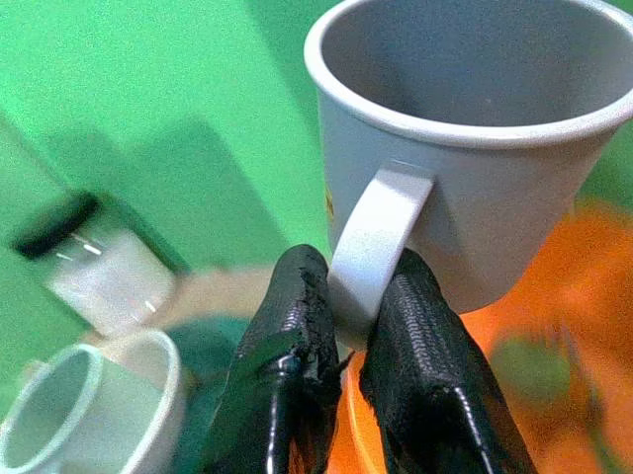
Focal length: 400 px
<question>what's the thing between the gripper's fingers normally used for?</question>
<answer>holding drinks</answer>
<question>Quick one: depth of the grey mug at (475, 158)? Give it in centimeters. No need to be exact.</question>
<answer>Close to 8 cm.</answer>
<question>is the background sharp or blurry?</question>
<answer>pretty blurry</answer>
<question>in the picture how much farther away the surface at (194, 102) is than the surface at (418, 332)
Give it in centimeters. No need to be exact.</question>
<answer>25 cm, approximately.</answer>
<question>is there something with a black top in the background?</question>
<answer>yes, on the left</answer>
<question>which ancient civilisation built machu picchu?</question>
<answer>the inca</answer>
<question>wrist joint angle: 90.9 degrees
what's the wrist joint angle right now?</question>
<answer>the wrist joint is at 90.9 degrees.</answer>
